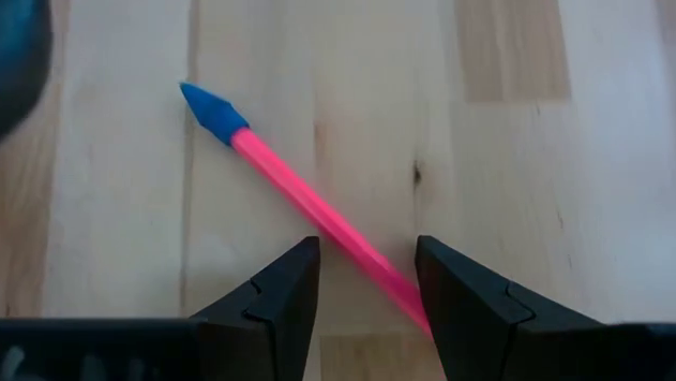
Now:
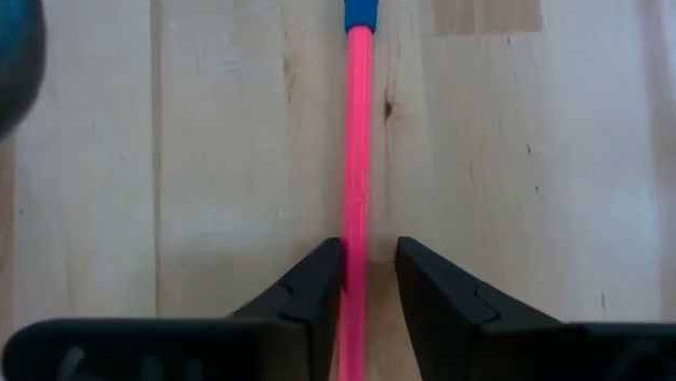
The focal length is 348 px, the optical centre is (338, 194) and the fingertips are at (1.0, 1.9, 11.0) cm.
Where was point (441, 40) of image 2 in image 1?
[470, 107]
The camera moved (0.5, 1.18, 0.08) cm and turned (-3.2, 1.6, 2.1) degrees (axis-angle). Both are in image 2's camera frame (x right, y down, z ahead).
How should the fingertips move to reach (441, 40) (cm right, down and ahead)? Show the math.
Same point in image 1: (470, 107)
Lens distortion: small
Without the rotation = (470, 107) rotated by (3.2, -1.6, -2.1) degrees = (457, 82)
Parallax in y = 82 - 40 = 42 px
Pixels from centre = 82 - 194 = -112 px
Depth = (focal length × move down - pixels from centre × move ahead) / parallax = (348 × 1.18 - (-112) × 0.08) / 42 = (410.64 - (-8.96)) / 42 = 419.6 / 42 = 10.0 cm
Right of the camera = (x - centre x) × depth / focal length = (441 - 338) × 10.0 / 348 = 3.0 cm
Down from the camera = (y - centre y) × depth / focal length = (40 - 194) × 10.0 / 348 = -4.4 cm
Offset = (right, down, depth) - fingertips = (3.0, -4.4, 10.0) - (1.0, 1.9, 11.0) = (2.0, -6.3, -1.0) cm
Between the fingers? no
